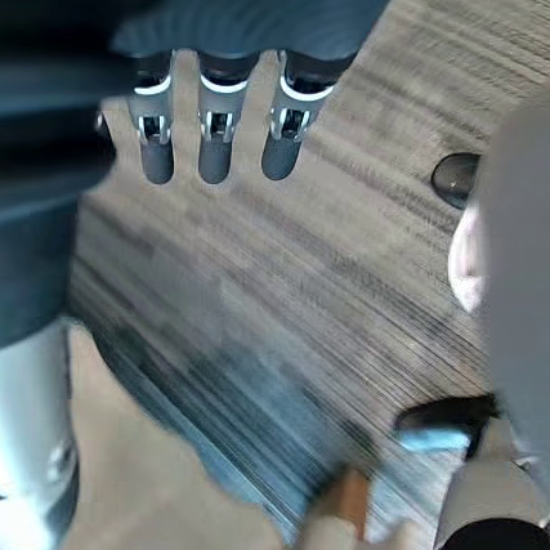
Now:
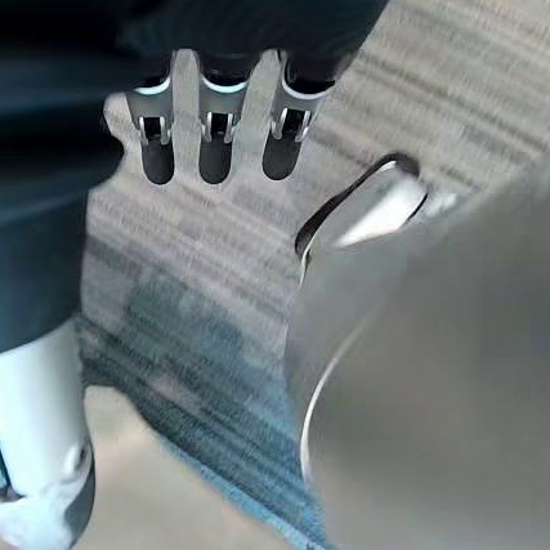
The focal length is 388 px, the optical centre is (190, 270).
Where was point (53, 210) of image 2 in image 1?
on the gripper
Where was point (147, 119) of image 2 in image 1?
on the gripper
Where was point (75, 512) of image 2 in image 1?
on the gripper
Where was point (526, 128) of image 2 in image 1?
hidden
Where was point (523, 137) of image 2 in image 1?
hidden
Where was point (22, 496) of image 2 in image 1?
on the gripper
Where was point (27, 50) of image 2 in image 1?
on the gripper
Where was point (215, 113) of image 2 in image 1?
on the gripper
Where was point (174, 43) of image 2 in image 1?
on the gripper
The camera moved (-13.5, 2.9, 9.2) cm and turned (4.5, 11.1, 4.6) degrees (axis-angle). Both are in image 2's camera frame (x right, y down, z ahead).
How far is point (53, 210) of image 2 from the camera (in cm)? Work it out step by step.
Match in image 1: it moves with the camera, so can't triangulate
Depth by eye ≈ 6.2 cm
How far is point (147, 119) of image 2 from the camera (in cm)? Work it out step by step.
Match in image 1: it moves with the camera, so can't triangulate
Depth by eye ≈ 15.6 cm
